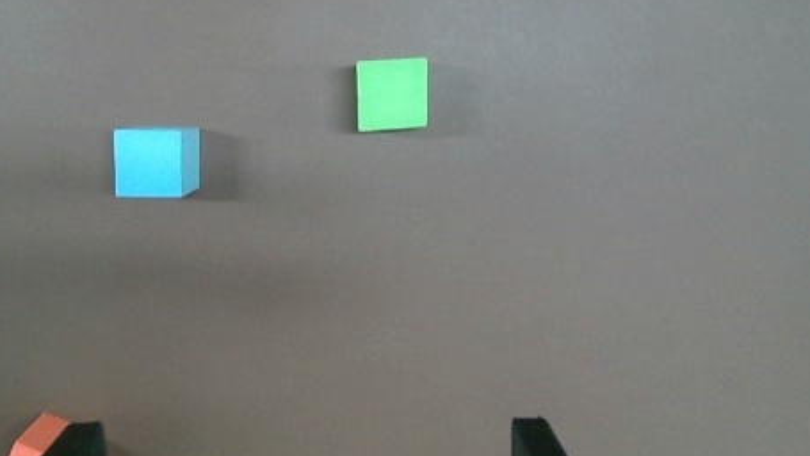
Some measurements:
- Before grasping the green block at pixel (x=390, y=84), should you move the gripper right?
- Yes.
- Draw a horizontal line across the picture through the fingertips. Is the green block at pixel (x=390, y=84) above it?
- Yes.
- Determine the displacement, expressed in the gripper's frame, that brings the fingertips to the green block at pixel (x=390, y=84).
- Right 0.044 m, up 0.089 m, forward 0.437 m.
